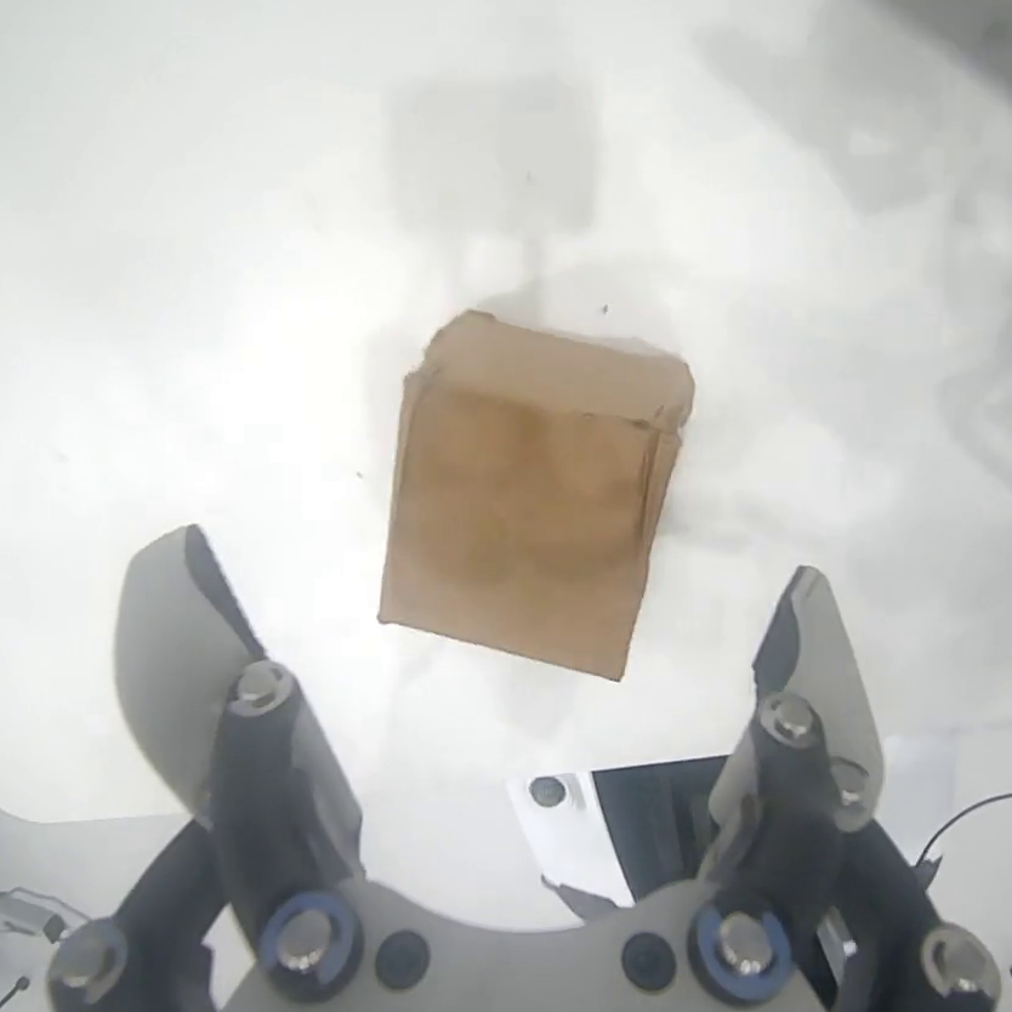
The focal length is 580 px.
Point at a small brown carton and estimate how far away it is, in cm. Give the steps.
Location: (524, 513)
Endpoints: (396, 455), (658, 521)
Apparent span = sqrt((658 - 396)**2 + (521 - 455)**2) = 270 px
Actual span ~ 6.7 cm
Depth = focal length * actual span / apparent span = 580 * 6.7 / 270 = 14.4 cm
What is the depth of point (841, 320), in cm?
19.4
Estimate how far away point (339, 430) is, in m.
0.237
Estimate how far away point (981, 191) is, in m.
0.170
